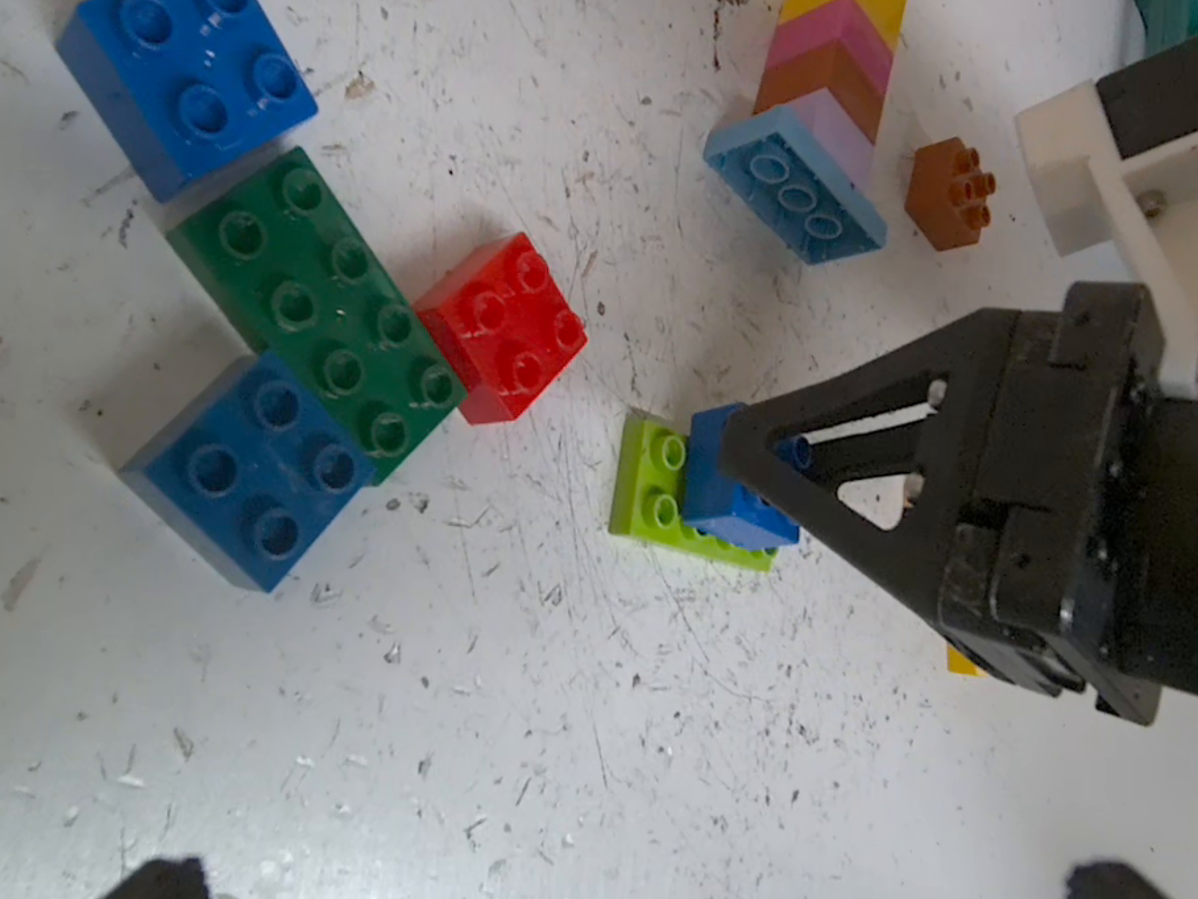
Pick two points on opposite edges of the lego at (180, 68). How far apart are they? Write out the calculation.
Physical size ~ 3.5 cm
Edge pixels: (101, 116), (266, 18)
Size in pixels = sqrt((266 - 101)**2 + (116 - 18)**2) = 192 px
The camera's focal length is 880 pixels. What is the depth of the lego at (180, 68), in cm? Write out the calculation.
Depth = focal length * physical size / size in pixels = 880 * 3.5 / 192 = 16.0 cm
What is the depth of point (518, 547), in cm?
22.8
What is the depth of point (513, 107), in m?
0.236
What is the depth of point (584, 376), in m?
0.247
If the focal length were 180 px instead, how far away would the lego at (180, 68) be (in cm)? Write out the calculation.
Depth = focal length * physical size / size in pixels = 180 * 3.5 / 192 = 3.3 cm
